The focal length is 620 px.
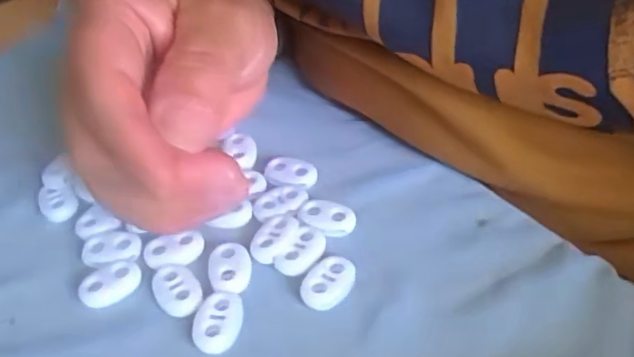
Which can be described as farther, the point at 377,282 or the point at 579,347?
the point at 377,282

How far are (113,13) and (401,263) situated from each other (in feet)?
0.418

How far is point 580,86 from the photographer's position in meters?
0.186

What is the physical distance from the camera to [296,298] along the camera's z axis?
0.704 ft

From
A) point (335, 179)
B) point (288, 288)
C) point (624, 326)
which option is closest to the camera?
point (624, 326)

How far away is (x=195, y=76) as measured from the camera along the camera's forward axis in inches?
7.44

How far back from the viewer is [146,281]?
0.223m

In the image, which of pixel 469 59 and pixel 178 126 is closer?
pixel 178 126

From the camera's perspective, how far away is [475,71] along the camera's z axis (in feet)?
0.673

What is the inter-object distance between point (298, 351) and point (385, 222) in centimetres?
6.3

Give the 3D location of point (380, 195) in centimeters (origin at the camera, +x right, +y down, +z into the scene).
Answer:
(2.5, 0.7, 24.9)

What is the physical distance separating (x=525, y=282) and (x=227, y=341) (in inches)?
4.00

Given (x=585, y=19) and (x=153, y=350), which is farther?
(x=153, y=350)

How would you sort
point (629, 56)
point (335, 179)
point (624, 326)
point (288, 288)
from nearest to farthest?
1. point (629, 56)
2. point (624, 326)
3. point (288, 288)
4. point (335, 179)

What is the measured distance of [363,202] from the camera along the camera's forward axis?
0.805 ft

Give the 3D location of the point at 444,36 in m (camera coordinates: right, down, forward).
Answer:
(0.042, -0.047, 0.205)

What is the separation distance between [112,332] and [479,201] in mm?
144

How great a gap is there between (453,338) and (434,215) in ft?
0.182

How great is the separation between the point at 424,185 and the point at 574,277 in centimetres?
6.7

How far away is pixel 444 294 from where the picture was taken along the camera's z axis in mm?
212

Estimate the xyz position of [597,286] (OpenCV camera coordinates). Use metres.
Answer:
(0.094, 0.036, 0.208)

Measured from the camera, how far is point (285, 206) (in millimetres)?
241

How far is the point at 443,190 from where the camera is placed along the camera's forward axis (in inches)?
9.83
